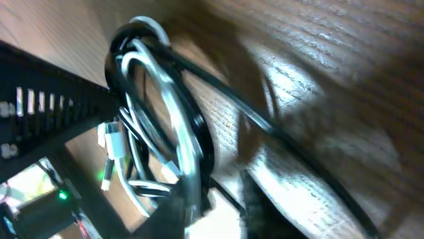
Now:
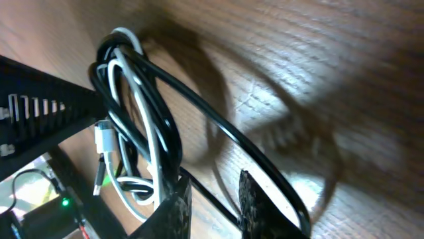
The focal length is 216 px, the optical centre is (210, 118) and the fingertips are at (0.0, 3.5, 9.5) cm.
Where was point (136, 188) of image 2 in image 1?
[151, 193]
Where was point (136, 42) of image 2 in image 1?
[161, 33]
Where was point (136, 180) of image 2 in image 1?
[151, 185]
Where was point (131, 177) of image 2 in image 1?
[145, 181]
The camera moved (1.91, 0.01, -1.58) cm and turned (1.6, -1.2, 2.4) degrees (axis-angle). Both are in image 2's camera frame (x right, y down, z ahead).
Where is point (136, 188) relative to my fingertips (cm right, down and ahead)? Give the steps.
In image 1: (151, 193)
Lens distortion: small
With the camera's turn undone = (151, 193) rotated by (-1.6, 1.2, -2.4) degrees = (159, 202)
Disparity in x = 159 - 136 = 23 px
Pixels from centre = 159 - 210 = -51 px
Depth = (focal length * move right - pixels from centre * move ahead) / disparity = (216 * 1.91 - (-51) * (-1.58)) / 23 = (412.56 - 80.58) / 23 = 331.98 / 23 = 14.4 cm
Right of the camera = (x - centre x) * depth / focal length = (136 - 210) * 14.4 / 216 = -4.9 cm
Down from the camera = (y - centre y) * depth / focal length = (188 - 118) * 14.4 / 216 = 4.7 cm
Offset = (right, down, depth) - fingertips = (-4.9, 4.7, 14.4) - (0.0, 3.5, 9.5) = (-4.9, 1.2, 4.9) cm
Would the fingertips close on that exact spot? no
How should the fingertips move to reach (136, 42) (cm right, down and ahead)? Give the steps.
In image 1: (161, 33)
Lens distortion: small
With the camera's turn undone = (161, 33) rotated by (-1.6, 1.2, -2.4) degrees = (163, 42)
Disparity in x = 163 - 136 = 27 px
Pixels from centre = 163 - 210 = -47 px
Depth = (focal length * move right - pixels from centre * move ahead) / disparity = (216 * 1.91 - (-47) * (-1.58)) / 27 = (412.56 - 74.26) / 27 = 338.3 / 27 = 12.5 cm
Right of the camera = (x - centre x) * depth / focal length = (136 - 210) * 12.5 / 216 = -4.3 cm
Down from the camera = (y - centre y) * depth / focal length = (42 - 118) * 12.5 / 216 = -4.4 cm
Offset = (right, down, depth) - fingertips = (-4.3, -4.4, 12.5) - (0.0, 3.5, 9.5) = (-4.3, -7.9, 3.0) cm
Would the fingertips close on that exact spot? no
